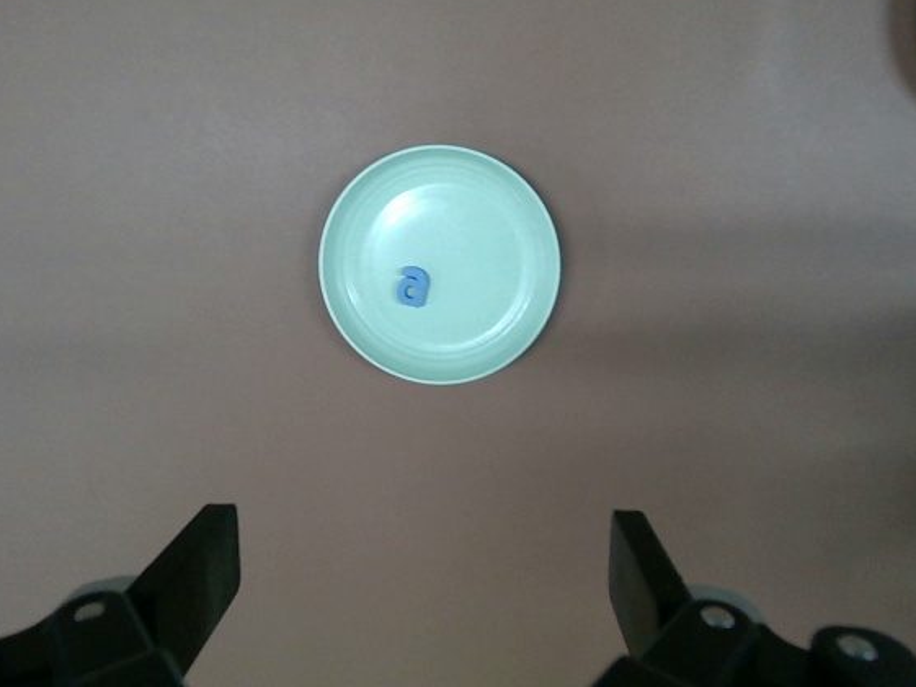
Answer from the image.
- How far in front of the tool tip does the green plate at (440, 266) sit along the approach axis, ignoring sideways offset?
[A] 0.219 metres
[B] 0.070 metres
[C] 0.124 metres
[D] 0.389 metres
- D
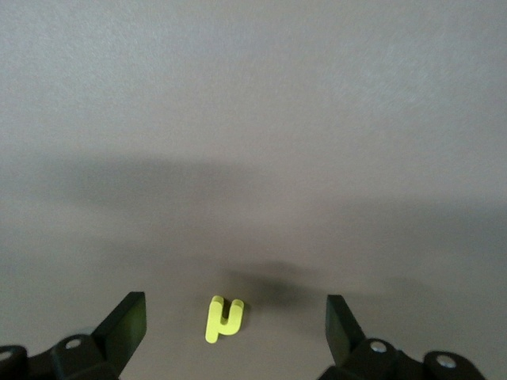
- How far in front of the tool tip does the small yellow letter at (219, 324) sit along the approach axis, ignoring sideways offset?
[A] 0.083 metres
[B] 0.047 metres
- B
